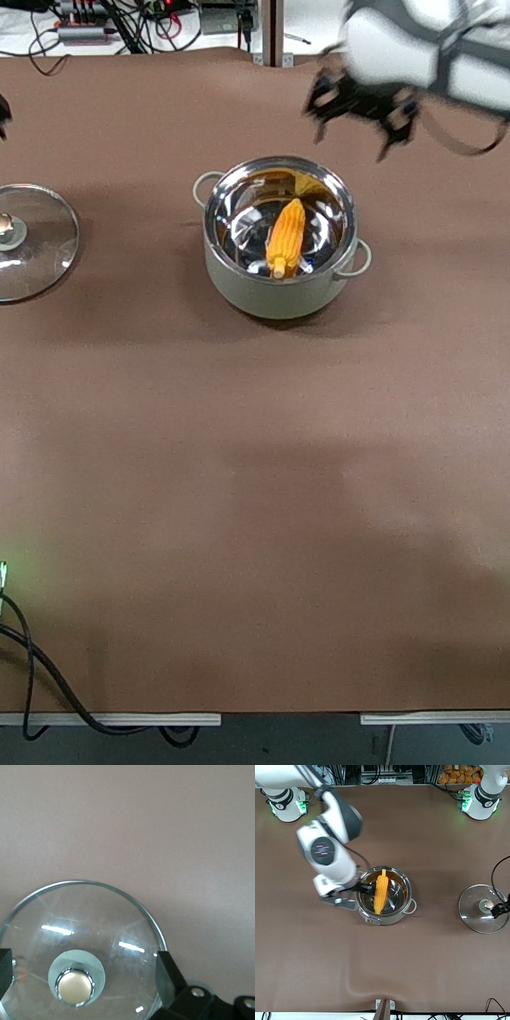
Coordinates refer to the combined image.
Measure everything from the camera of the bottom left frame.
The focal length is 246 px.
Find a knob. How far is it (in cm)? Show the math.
Location: (74, 984)
Endpoints: (57, 983), (93, 991)
Size in pixels = sqrt((93 - 57)**2 + (991 - 983)**2) = 37 px
Real size ~ 4.2 cm
Depth = focal length * real size / size in pixels = 246 * 4.2 / 37 = 27.9 cm
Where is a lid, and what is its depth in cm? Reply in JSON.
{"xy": [85, 920], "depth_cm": 33.5}
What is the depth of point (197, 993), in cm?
10.3
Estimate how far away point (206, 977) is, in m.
0.339
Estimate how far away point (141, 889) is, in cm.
33.9
